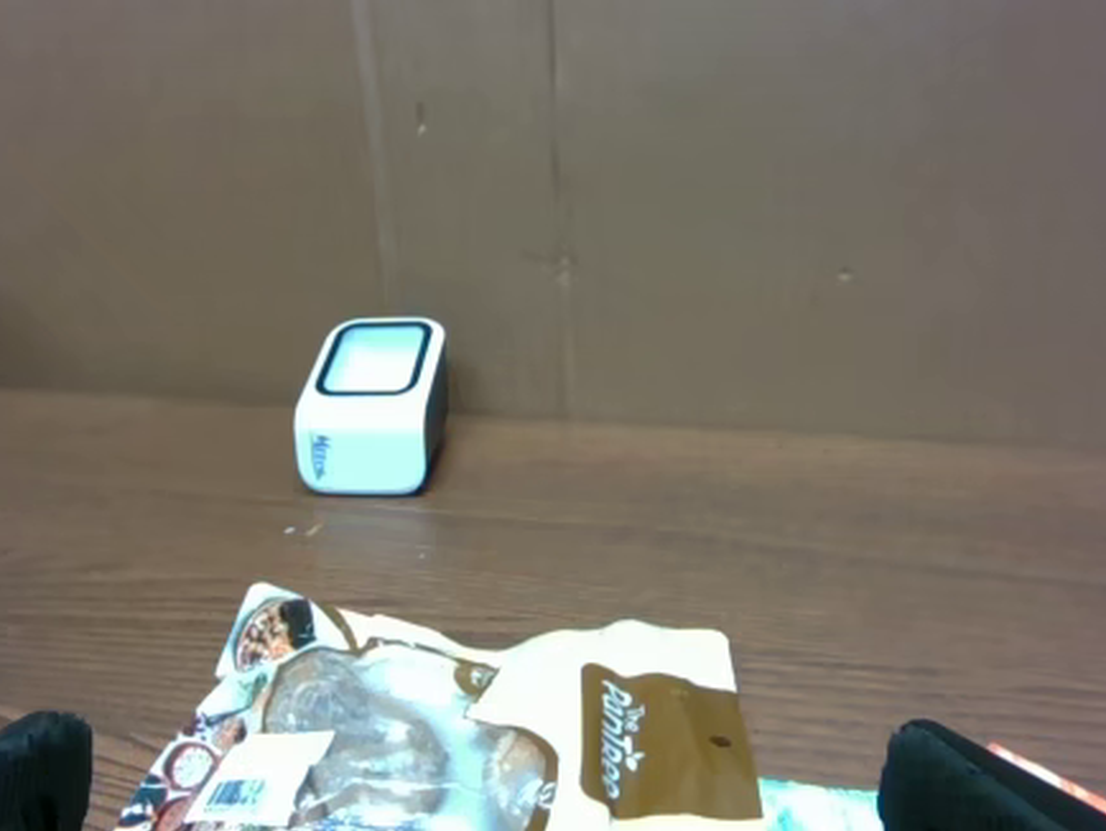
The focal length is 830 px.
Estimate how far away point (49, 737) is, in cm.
8.8
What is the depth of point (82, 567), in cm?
50.3
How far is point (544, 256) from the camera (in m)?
0.611
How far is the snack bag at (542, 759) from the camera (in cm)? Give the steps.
Physical span ≈ 22.2 cm
Endpoints: (173, 741), (754, 770)
Span in pixels = √((754 − 173)² + (770 − 741)²) = 582 px
Distance = focal length × physical span ÷ span in pixels = 830 × 22.2 ÷ 582 = 31.7 cm
